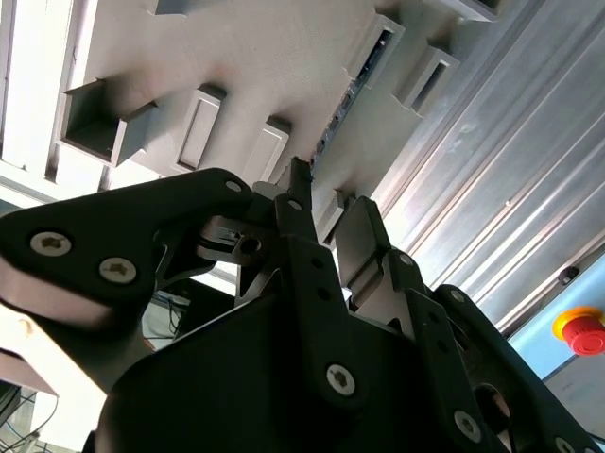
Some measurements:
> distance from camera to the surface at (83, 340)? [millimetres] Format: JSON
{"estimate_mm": 67}
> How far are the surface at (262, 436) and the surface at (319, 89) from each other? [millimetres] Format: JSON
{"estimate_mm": 214}
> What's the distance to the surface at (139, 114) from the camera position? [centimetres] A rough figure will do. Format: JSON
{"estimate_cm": 23}
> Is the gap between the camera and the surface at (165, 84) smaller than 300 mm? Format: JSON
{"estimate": true}
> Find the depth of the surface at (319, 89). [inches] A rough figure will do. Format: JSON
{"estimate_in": 9}
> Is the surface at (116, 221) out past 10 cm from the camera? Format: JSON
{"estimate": false}
